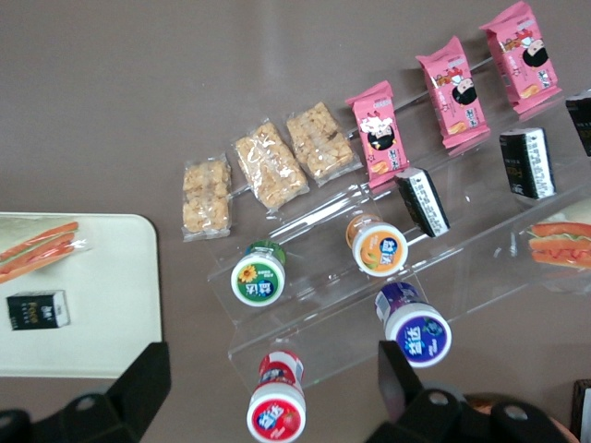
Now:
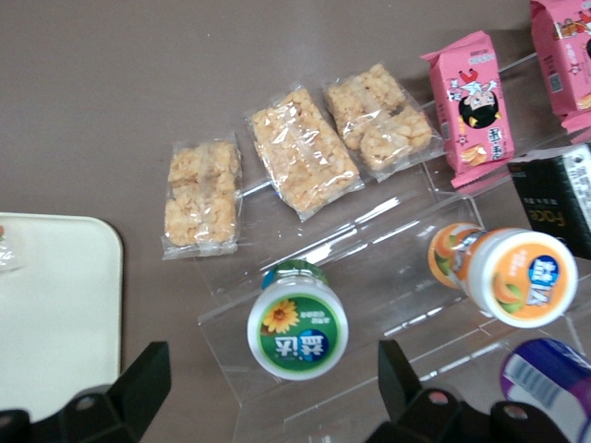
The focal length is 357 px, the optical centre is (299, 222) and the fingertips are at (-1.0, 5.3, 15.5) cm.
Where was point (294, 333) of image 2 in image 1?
[255, 282]
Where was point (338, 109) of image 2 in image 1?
[293, 136]
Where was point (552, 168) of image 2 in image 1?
[406, 184]
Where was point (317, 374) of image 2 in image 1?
[268, 303]
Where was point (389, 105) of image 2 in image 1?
[327, 132]
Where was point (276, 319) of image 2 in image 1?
[245, 275]
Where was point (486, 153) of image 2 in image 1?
[387, 166]
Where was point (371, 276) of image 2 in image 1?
[317, 248]
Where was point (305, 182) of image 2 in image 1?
[271, 188]
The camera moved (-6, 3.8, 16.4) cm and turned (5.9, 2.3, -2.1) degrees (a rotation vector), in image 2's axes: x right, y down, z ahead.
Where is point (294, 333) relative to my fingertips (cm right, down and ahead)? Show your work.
Same point in image 1: (255, 282)
Lens distortion: small
Corrected for the turn = (255, 282) rotated by (-5.9, -2.3, 2.1) degrees = (236, 319)
Disparity in x = 236 - 294 = -58 px
Pixels from centre = 236 - 299 = -63 px
Depth = (focal length · move right - pixels from centre · move ahead) / disparity = (357 · (-6) - (-63) · 16.4) / (-58) = (-2142 - (-1033.2)) / (-58) = -1108.8 / (-58) = 19.1 cm
Right of the camera = (x - centre x) · depth / focal length = (294 - 299) · 19.1 / 357 = -0.3 cm
Down from the camera = (y - centre y) · depth / focal length = (333 - 222) · 19.1 / 357 = 5.9 cm
Offset = (right, down, depth) - fingertips = (-0.3, 5.9, 19.1) - (-1.0, 5.3, 15.5) = (0.7, 0.6, 3.6) cm
Between the fingers? no
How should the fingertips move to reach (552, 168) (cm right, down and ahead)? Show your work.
Same point in image 1: (406, 184)
Lens distortion: small
Corrected for the turn = (406, 184) rotated by (-5.9, -2.3, 2.1) degrees = (391, 225)
Disparity in x = 391 - 552 = -161 px
Pixels from centre = 391 - 299 = 92 px
Depth = (focal length · move right - pixels from centre · move ahead) / disparity = (357 · (-6) - 92 · 16.4) / (-161) = (-2142 - 1508.8) / (-161) = -3650.8 / (-161) = 22.7 cm
Right of the camera ≈ 16.3 cm
Down from the camera ≈ -3.5 cm
Offset = (right, down, depth) - fingertips = (16.3, -3.5, 22.7) - (-1.0, 5.3, 15.5) = (17.3, -8.8, 7.2) cm
Between the fingers? no
